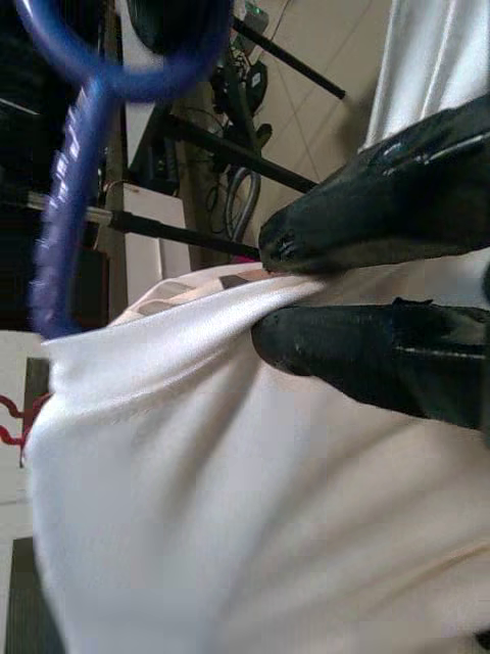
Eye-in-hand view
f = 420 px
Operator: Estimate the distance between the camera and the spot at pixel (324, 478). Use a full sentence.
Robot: From where the picture was taken, the spot at pixel (324, 478) is about 11.6 centimetres away.
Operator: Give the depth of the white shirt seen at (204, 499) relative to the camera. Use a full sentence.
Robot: The camera depth at the white shirt seen at (204, 499) is 10.3 centimetres.
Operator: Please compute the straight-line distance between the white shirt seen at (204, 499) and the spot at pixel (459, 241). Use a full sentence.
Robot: As the crow flies, the white shirt seen at (204, 499) to the spot at pixel (459, 241) is 8.1 centimetres.
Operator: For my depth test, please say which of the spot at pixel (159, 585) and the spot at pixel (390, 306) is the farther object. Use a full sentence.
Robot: Depth comparison of the spot at pixel (159, 585) and the spot at pixel (390, 306): the farther is the spot at pixel (159, 585).
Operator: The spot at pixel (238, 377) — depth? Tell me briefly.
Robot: The spot at pixel (238, 377) sits 10.1 centimetres from the camera.
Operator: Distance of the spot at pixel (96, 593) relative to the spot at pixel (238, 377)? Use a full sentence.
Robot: The vector from the spot at pixel (238, 377) to the spot at pixel (96, 593) has a length of 6.2 centimetres.
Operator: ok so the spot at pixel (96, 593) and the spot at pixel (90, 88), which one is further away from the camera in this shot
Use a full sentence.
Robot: Looking at the spot at pixel (96, 593) and the spot at pixel (90, 88), the one further back is the spot at pixel (96, 593).
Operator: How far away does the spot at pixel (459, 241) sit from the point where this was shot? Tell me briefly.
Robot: The spot at pixel (459, 241) sits 6.3 centimetres from the camera.
